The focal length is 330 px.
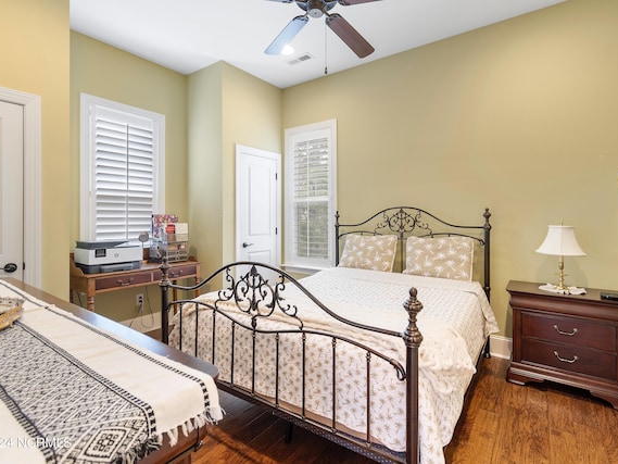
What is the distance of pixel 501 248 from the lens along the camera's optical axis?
2993 mm

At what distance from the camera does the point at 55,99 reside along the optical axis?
261 cm

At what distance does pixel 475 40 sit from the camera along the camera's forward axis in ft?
10.2

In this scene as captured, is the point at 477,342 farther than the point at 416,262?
No

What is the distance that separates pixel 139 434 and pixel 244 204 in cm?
352

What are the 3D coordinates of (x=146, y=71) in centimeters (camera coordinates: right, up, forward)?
(-182, 180, 376)

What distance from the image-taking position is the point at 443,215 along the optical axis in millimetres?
3300

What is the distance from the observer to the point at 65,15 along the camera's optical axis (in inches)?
104

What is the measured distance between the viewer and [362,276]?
3034 mm

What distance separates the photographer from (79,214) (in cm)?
330

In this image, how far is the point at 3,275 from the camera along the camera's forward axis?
2421 millimetres

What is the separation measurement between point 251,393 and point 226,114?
303cm

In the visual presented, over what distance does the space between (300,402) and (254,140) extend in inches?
127

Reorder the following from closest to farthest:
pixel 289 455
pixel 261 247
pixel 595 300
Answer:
1. pixel 289 455
2. pixel 595 300
3. pixel 261 247

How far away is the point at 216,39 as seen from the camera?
11.0 feet

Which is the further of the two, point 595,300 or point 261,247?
point 261,247

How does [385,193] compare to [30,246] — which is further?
[385,193]

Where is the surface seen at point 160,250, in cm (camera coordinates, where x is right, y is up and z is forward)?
(-161, -20, 365)

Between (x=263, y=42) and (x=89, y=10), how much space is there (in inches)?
59.1

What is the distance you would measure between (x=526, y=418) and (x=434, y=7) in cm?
323

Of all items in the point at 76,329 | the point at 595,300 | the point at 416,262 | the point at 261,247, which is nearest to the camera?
the point at 76,329

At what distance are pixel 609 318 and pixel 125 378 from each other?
2.85m

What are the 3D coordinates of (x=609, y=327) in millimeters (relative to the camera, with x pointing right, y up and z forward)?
(2061, -654, 2176)
